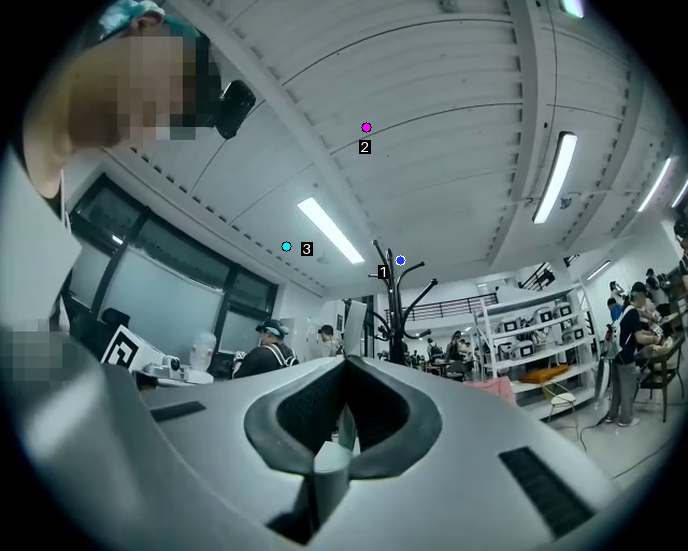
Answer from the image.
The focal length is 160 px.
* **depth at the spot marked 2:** 1.07 metres.
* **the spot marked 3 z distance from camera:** 2.62 metres.
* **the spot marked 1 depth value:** 2.86 metres.
